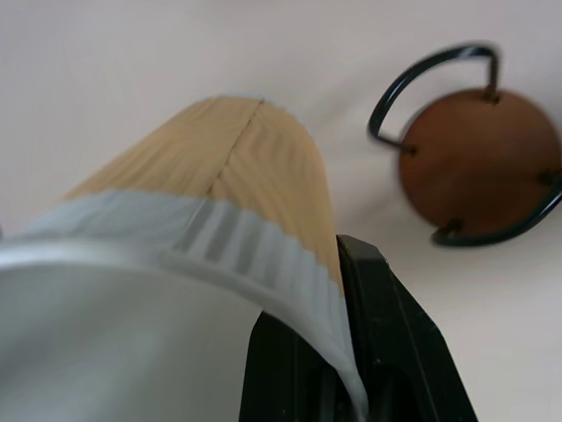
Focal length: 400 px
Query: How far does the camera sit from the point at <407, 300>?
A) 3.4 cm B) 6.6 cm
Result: B)
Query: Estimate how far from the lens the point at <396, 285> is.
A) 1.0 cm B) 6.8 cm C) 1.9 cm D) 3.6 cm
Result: B)
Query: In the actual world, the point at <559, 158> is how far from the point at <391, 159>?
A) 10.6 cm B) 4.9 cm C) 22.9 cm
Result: A)
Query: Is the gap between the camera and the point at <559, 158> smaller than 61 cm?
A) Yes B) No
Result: A)
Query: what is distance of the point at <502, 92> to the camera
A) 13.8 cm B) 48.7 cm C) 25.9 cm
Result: C)
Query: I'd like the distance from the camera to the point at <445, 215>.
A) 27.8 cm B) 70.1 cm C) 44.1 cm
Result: A)
